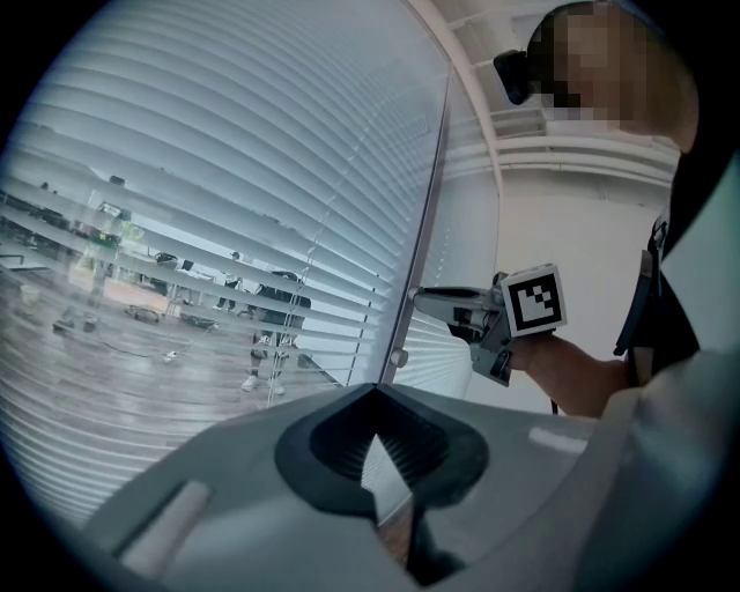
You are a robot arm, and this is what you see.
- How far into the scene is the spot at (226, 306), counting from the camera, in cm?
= 13.2
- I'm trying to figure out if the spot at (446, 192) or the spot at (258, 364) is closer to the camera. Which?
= spot at (258, 364)
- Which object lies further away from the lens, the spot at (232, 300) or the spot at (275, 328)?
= spot at (275, 328)
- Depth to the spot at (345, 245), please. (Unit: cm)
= 21.8
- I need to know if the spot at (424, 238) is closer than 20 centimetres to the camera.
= No.
